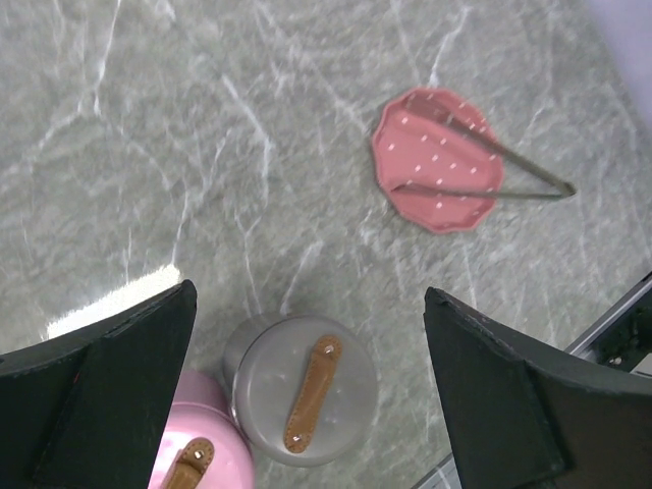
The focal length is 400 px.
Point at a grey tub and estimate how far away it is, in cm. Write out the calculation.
Pixel: (301, 402)
Edge pixels: (300, 316), (300, 466)
Size in the image = 466 - 316 = 150 px
Actual size ≈ 10.4 cm
Distance from the camera = focal length · actual size / size in the image = 400 · 10.4 / 150 = 27.7 cm
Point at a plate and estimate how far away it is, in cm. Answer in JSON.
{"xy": [436, 157], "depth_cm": 53.2}
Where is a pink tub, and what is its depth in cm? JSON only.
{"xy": [203, 458], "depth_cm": 25.6}
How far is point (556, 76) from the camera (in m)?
0.640
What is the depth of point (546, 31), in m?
0.646
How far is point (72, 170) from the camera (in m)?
0.402
